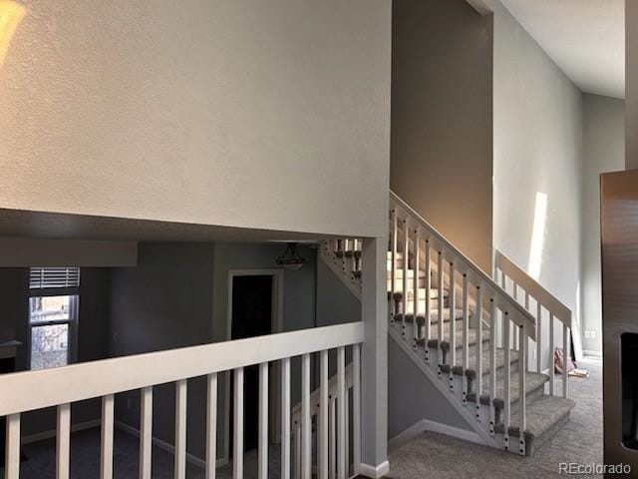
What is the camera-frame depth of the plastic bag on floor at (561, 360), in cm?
613.5
